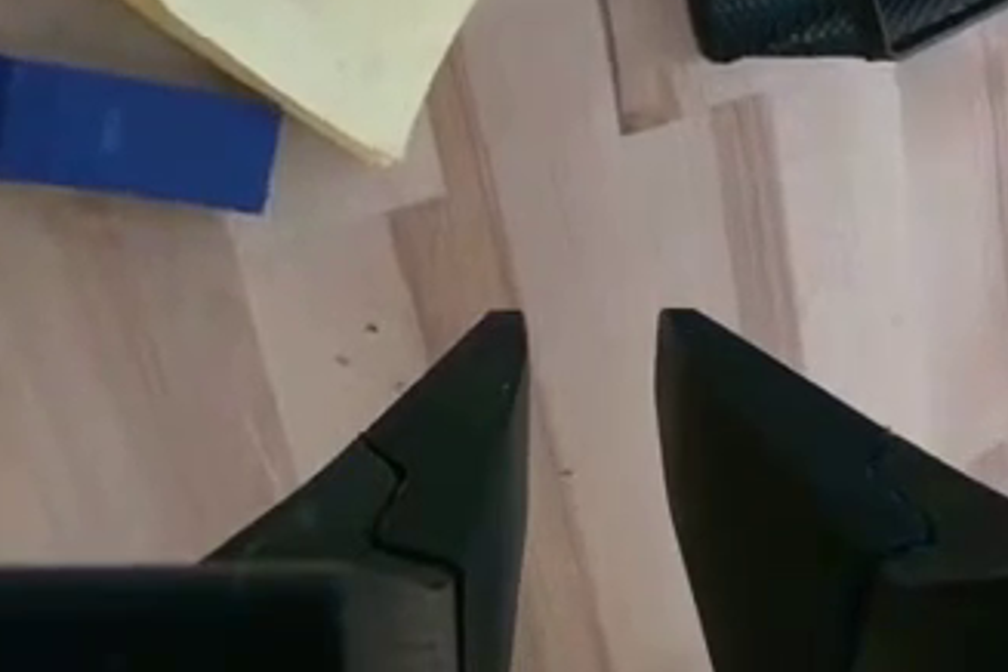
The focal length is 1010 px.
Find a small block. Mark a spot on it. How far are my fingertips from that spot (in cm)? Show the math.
Where the fingertips would meet: at (610, 363), depth ≈ 10.9 cm
Small block: at (115, 134), depth ≈ 16.5 cm
Ahead = object depth - fingertip depth = 16.5 - 10.9 = 5.6 cm
Right of the fingertips ≈ -7.6 cm
Down from the fingertips ≈ -2.8 cm
Total distance = sqrt(ahead^2 + right^2 + down^2) = sqrt(5.6^2 + (-7.6)^2 + (-2.8)^2) = 9.8 cm
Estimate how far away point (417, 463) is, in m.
0.07
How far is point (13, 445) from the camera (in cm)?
17.0
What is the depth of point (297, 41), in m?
0.18
